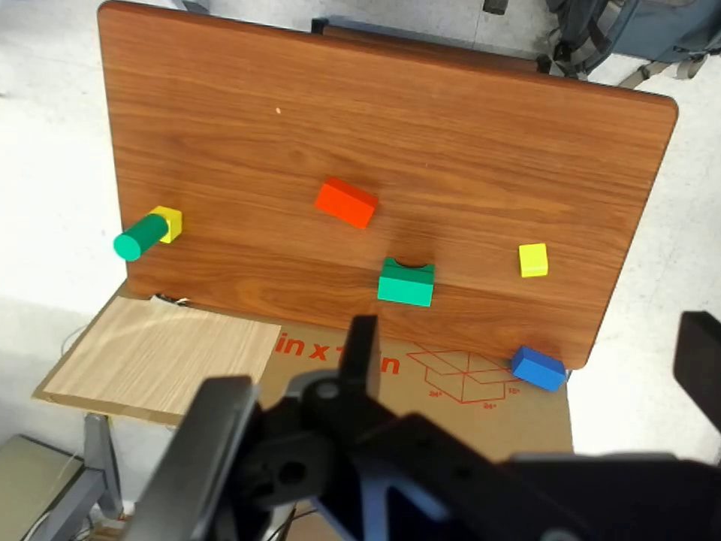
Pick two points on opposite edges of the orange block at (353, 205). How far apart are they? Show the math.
Actual span ≈ 6.2 cm
Endpoints: (321, 189), (372, 215)
Span in pixels = sqrt((372 - 321)^2 + (215 - 189)^2) = 57 px
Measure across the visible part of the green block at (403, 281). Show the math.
Actual span ≈ 5.9 cm
Endpoints: (379, 278), (432, 286)
Span in pixels = sqrt((432 - 379)^2 + (286 - 278)^2) = 54 px
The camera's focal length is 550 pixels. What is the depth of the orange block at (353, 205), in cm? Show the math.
Distance = focal length * actual span / span in pixels = 550 * 6.2 / 57 = 59.8 cm
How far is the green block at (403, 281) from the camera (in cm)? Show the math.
Distance = focal length * actual span / span in pixels = 550 * 5.9 / 54 = 60.1 cm
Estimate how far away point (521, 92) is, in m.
0.553
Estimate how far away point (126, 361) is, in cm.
63.7
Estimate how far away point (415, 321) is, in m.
0.692
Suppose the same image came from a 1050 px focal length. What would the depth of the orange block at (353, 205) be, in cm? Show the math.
Distance = focal length * actual span / span in pixels = 1050 * 6.2 / 57 = 114.2 cm
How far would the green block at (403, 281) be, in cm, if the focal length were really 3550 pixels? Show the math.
Distance = focal length * actual span / span in pixels = 3550 * 5.9 / 54 = 387.9 cm
